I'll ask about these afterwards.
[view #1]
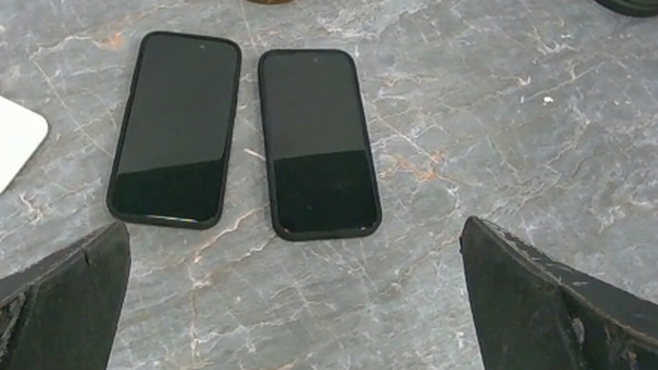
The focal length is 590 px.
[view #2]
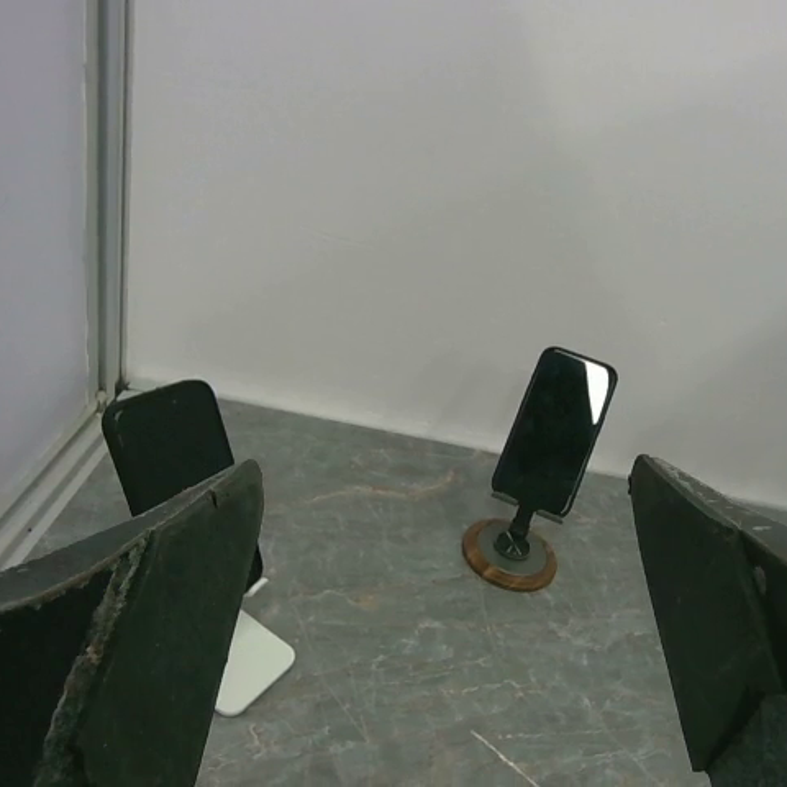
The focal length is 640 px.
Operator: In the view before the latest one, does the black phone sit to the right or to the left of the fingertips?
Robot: left
